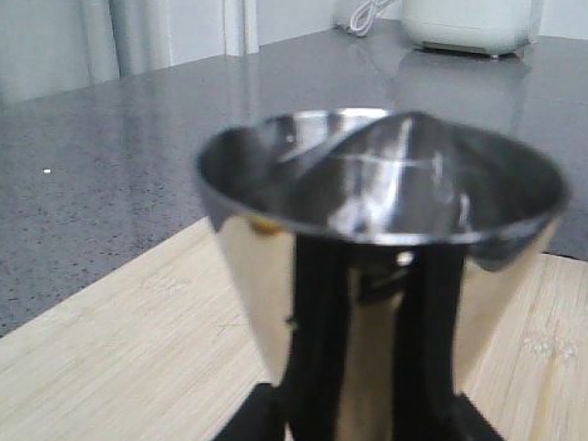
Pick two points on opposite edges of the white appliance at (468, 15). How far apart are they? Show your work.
Physical size ≈ 20.7 cm
Endpoints: (403, 15), (540, 15)
Size in the image = 540 - 403 = 137 px
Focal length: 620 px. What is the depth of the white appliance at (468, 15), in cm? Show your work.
Depth = focal length * physical size / size in the image = 620 * 20.7 / 137 = 93.7 cm
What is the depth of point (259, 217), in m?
0.064
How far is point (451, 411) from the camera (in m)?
0.101
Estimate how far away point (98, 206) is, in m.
0.385
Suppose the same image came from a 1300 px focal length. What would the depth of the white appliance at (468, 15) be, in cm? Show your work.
Depth = focal length * physical size / size in the image = 1300 * 20.7 / 137 = 196.4 cm
